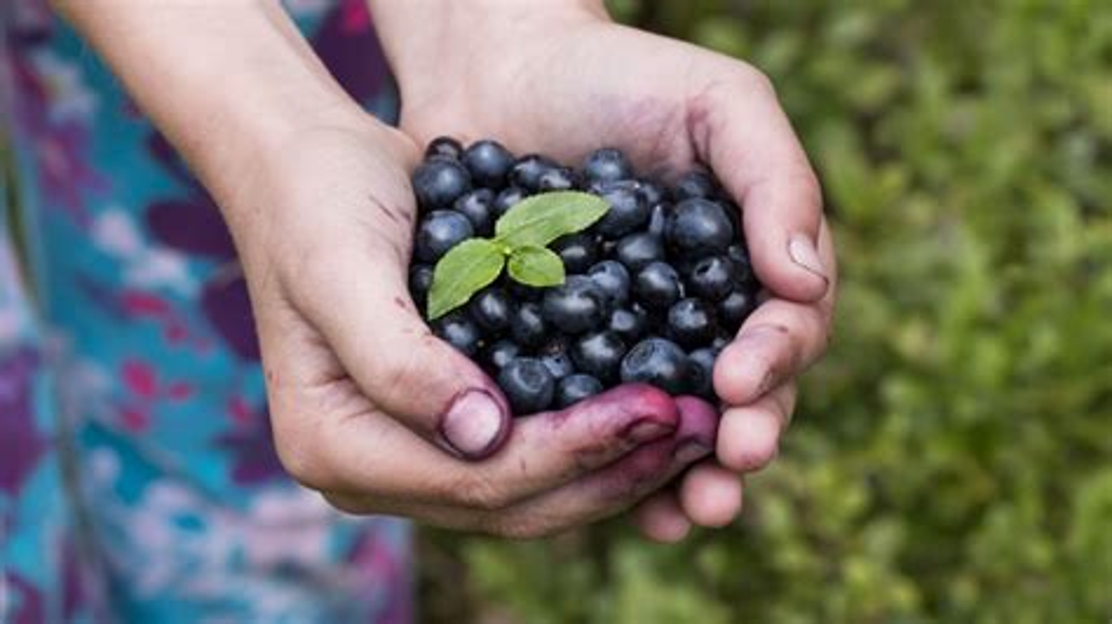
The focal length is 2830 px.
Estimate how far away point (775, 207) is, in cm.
64.7
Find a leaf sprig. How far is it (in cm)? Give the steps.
Location: (514, 247)
Opposite edges: (430, 299), (601, 198)
Apparent size = √((601 − 430)² + (299 − 198)²) = 199 px
True size ≈ 4.5 cm
Depth = focal length × true size / apparent size = 2830 × 4.5 / 199 = 64.0 cm
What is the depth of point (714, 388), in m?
0.629
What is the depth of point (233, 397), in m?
0.811
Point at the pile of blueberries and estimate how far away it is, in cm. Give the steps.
Location: (611, 282)
Opposite edges: (418, 231), (747, 315)
Apparent size = √((747 − 418)² + (315 − 231)²) = 340 px
True size ≈ 7.8 cm
Depth = focal length × true size / apparent size = 2830 × 7.8 / 340 = 64.9 cm
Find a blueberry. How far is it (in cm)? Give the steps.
Location: (655, 364)
Opposite edges: (625, 357), (686, 371)
Apparent size = √((686 − 625)² + (371 − 357)²) = 63 px
True size ≈ 1.4 cm
Depth = focal length × true size / apparent size = 2830 × 1.4 / 63 = 62.9 cm
